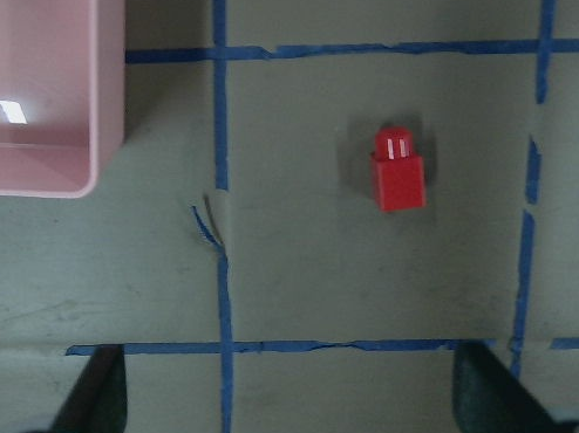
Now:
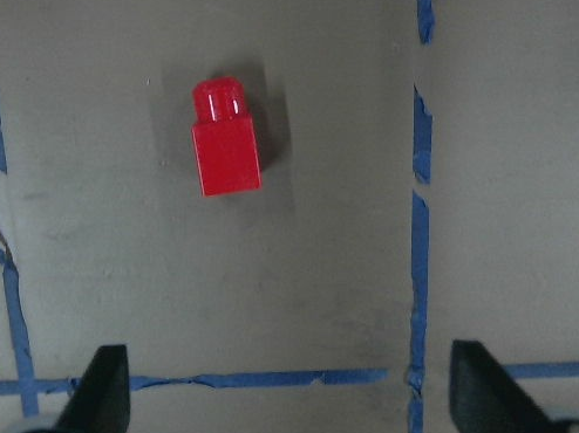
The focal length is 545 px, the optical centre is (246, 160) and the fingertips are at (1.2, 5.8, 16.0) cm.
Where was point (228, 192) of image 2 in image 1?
[401, 210]
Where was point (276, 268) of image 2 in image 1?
[419, 263]
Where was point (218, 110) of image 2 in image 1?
[395, 151]
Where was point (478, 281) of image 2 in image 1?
[567, 275]
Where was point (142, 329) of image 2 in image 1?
[316, 306]
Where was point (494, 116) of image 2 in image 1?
out of view
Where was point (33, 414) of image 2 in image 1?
[229, 367]
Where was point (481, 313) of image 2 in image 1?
[567, 298]
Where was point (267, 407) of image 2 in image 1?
[404, 365]
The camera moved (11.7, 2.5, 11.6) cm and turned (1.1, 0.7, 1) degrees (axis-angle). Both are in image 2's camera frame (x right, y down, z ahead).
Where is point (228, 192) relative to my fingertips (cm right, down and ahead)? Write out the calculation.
In image 1: (401, 210)
Lens distortion: small
With the camera's turn undone = (401, 210) rotated by (-1.1, -0.7, -1) degrees = (395, 218)
Disparity in x = 395 - 228 = 167 px
Pixels from centre = 395 - 246 = 149 px
Depth = (focal length * move right - pixels from centre * move ahead) / disparity = (545 * 11.7 - 149 * 11.6) / 167 = (6376.5 - 1728.4) / 167 = 4648.1 / 167 = 27.8 cm
Right of the camera = (x - centre x) * depth / focal length = (228 - 246) * 27.8 / 545 = -0.9 cm
Down from the camera = (y - centre y) * depth / focal length = (192 - 160) * 27.8 / 545 = 1.6 cm
From the fingertips = (right, down, depth) - fingertips = (-0.9, 1.6, 27.8) - (1.2, 5.8, 16.0) = (-2.1, -4.2, 11.8) cm
Would the fingertips close on that exact spot? no
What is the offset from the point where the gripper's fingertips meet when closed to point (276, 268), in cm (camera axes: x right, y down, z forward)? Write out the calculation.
In image 1: (419, 263)
Lens distortion: small
With the camera's turn undone = (419, 263) rotated by (-1.1, -0.7, -1) degrees = (414, 270)
Disparity in x = 414 - 276 = 138 px
Pixels from centre = 414 - 246 = 168 px
Depth = (focal length * move right - pixels from centre * move ahead) / disparity = (545 * 11.7 - 168 * 11.6) / 138 = (6376.5 - 1948.8) / 138 = 4427.7 / 138 = 32.1 cm
Right of the camera = (x - centre x) * depth / focal length = (276 - 246) * 32.1 / 545 = 1.8 cm
Down from the camera = (y - centre y) * depth / focal length = (268 - 160) * 32.1 / 545 = 6.4 cm
From the fingertips = (right, down, depth) - fingertips = (1.8, 6.4, 32.1) - (1.2, 5.8, 16.0) = (0.6, 0.6, 16.1) cm
Would the fingertips close on that exact spot? no
